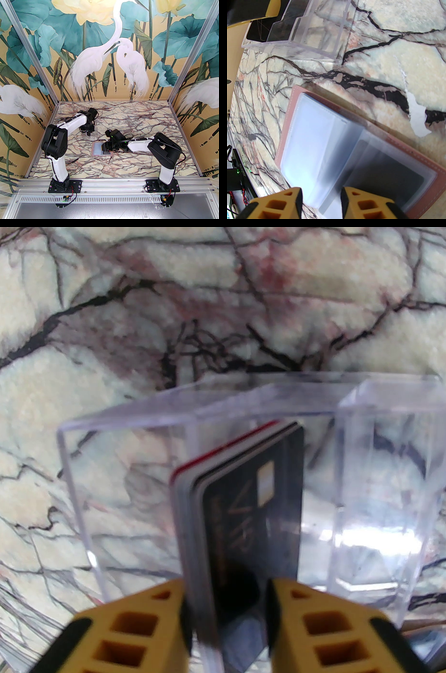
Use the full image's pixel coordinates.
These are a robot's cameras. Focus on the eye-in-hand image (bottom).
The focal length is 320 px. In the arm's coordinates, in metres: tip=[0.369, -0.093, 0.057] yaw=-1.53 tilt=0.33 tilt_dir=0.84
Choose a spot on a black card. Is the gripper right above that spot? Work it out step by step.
Black card: pixel (249, 508)
Going straight down, the gripper lands at: (214, 578)
Offset right in the picture ≈ 0.010 m
Offset up in the picture ≈ 0.030 m
Picture right, in the arm's axes = (cos(yaw), sin(yaw)) = (cos(-1.53), sin(-1.53)) = (0.041, -0.999)
Picture up, in the arm's axes = (-sin(yaw), cos(yaw)) = (0.999, 0.041)
Move = offset right · picture right + offset up · picture up = 0.010 · (0.041, -0.999) + 0.030 · (0.999, 0.041) = (0.030, -0.009) m
Target = tip + move = (0.369, -0.093) + (0.030, -0.009) = (0.399, -0.102) m
Length of the move = √(0.030² + (-0.009)²) = 0.031 m
Lined up (within 0.02 m)? 0.031 ≥ 0.02, so no
